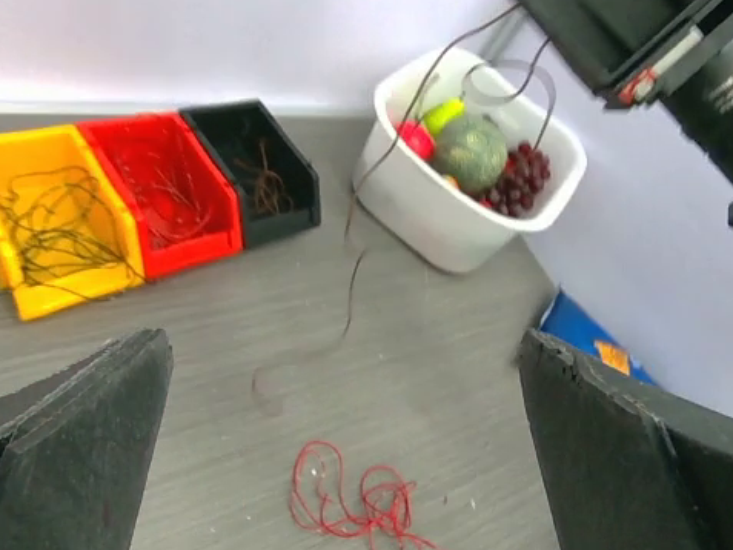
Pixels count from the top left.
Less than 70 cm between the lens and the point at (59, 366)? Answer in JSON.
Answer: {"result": true}
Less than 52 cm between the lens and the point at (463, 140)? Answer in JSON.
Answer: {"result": false}
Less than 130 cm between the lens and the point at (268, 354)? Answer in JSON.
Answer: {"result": true}
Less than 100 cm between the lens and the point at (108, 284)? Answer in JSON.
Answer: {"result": true}
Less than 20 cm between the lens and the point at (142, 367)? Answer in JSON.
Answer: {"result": true}
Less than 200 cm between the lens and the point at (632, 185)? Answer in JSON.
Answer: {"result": true}
